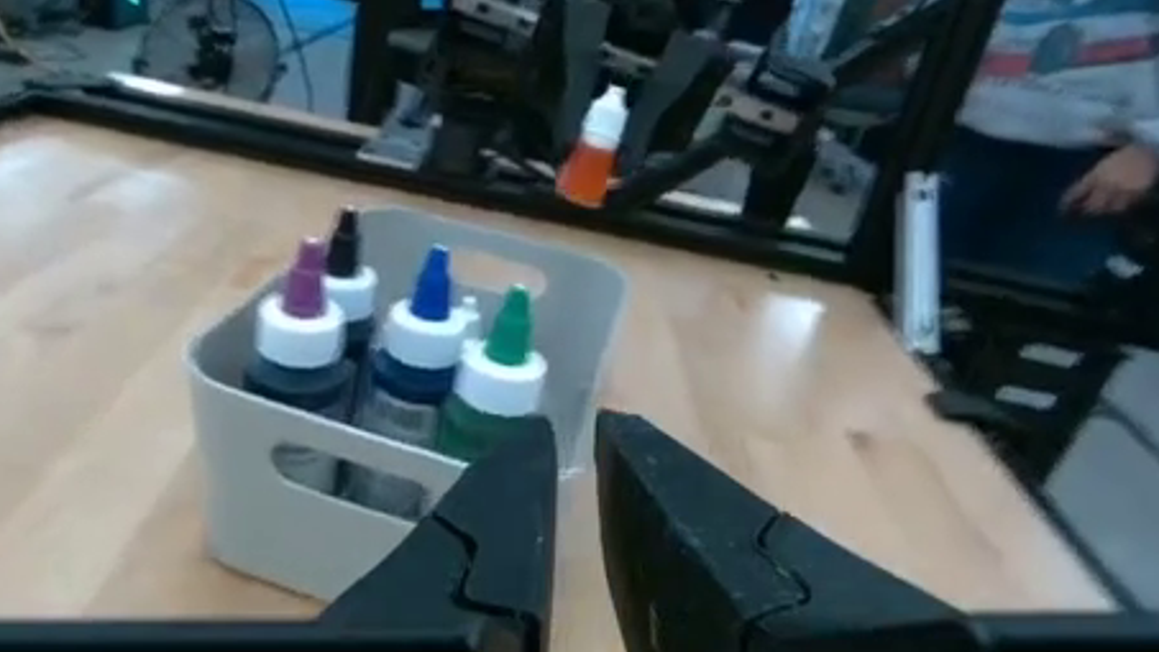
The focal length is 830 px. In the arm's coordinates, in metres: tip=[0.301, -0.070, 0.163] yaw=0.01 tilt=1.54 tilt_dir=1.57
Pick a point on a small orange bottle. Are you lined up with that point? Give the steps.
Small orange bottle: pixel (589, 167)
Going straight down, the gripper lands: below the picture
Error right in the picture ~ 0.031 m
Error up in the picture ~ 0.223 m
Picture right, in the arm's axes = (cos(yaw), sin(yaw)) = (cos(0.01), sin(0.01)) = (1.000, 0.010)
Picture up, in the arm's axes = (-sin(yaw), cos(yaw)) = (-0.010, 1.000)
Move = error right * picture right + error up * picture up = 0.031 * (1.000, 0.010) + 0.223 * (-0.010, 1.000) = (0.029, 0.223) m
Target = tip + move = (0.301, -0.070) + (0.029, 0.223) = (0.330, 0.153) m
Length of the move = sqrt(0.029**2 + 0.223**2) = 0.225 m
Lined up (within 0.02 m)? 0.225 >= 0.02, so no
